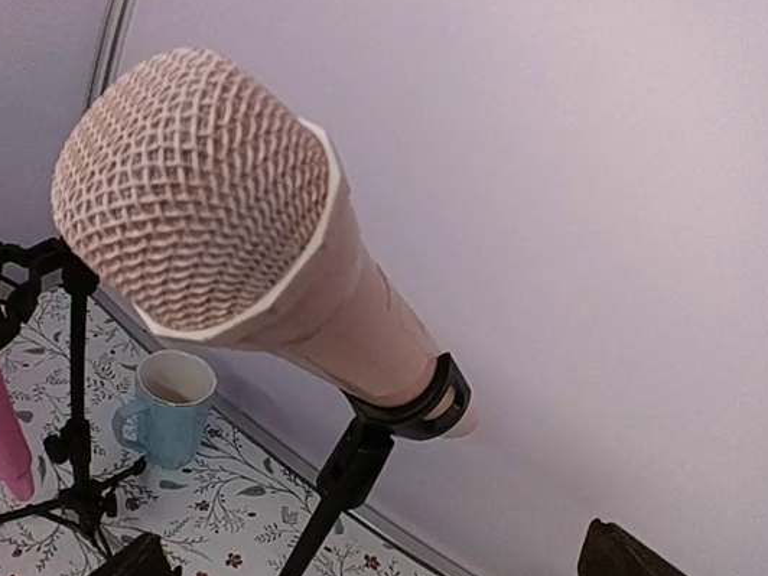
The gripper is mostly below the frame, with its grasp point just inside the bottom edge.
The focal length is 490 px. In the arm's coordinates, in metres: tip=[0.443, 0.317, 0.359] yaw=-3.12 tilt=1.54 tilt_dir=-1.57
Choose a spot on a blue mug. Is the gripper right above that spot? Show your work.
Blue mug: pixel (175, 383)
Going straight down, the gripper lands: below the picture
Error right in the picture ≈ -0.129 m
Error up in the picture ≈ 0.335 m
Picture right, in the arm's axes = (cos(yaw), sin(yaw)) = (cos(-3.12), sin(-3.12)) = (-1.000, -0.022)
Picture up, in the arm's axes = (-sin(yaw), cos(yaw)) = (0.022, -1.000)
Move = error right * picture right + error up * picture up = -0.129 * (-1.000, -0.022) + 0.335 * (0.022, -1.000) = (0.136, -0.332) m
Target = tip + move = (0.443, 0.317) + (0.136, -0.332) = (0.579, -0.015) m
Distance to move = sqrt(0.136^2 + (-0.332)^2) = 0.359 m
Lined up (within 0.02 m)? 0.359 >= 0.02, so no
